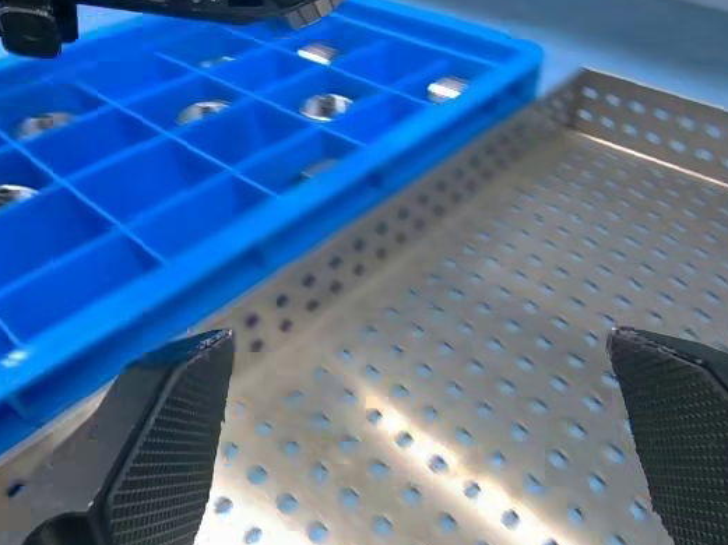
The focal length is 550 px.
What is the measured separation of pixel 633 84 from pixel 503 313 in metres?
0.19

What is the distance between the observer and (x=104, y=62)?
36.4cm

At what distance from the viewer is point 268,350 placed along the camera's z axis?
0.781 ft

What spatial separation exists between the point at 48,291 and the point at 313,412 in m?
0.13

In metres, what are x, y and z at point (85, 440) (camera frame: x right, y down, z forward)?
(-0.033, 0.020, 0.063)

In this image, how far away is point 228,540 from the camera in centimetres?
18.6

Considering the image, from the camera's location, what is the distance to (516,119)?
320 millimetres

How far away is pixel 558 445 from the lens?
211 millimetres

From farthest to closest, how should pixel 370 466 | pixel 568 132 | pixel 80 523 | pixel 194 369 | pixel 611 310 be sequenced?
pixel 568 132 → pixel 611 310 → pixel 370 466 → pixel 194 369 → pixel 80 523

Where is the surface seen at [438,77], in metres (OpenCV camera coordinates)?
(0.049, -0.129, 0.368)

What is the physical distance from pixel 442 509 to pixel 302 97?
0.27 metres

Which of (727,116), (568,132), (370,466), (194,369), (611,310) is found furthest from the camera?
(568,132)

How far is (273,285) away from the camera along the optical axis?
0.22 m

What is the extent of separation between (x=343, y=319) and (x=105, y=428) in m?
0.19

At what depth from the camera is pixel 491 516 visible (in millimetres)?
192

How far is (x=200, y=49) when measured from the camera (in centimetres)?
40.7

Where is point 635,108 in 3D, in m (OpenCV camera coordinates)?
(0.169, -0.103, 0.346)

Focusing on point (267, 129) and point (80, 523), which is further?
point (267, 129)

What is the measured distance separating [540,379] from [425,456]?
0.204ft

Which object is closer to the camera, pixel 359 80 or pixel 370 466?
pixel 370 466

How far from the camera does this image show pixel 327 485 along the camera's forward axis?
20.0cm

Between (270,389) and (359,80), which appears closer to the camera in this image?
(270,389)

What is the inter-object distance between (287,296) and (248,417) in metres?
0.05
